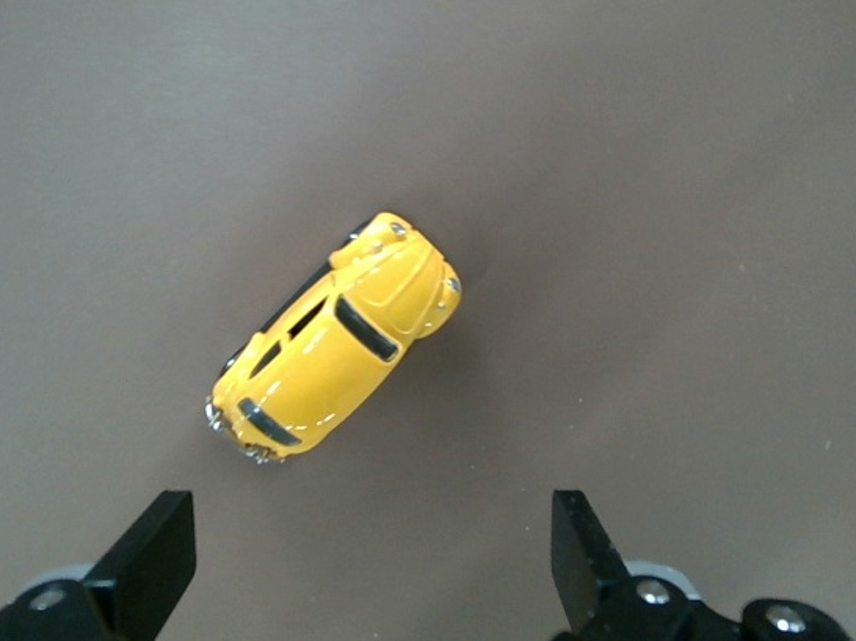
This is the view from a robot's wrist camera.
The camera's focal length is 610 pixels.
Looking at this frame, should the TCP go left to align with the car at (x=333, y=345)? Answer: yes
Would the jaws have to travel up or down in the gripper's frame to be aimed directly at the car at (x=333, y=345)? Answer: up
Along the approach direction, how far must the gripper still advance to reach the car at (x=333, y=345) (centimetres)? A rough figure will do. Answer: 6
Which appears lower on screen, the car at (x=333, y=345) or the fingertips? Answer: the fingertips
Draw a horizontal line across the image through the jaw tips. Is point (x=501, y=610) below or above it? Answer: below
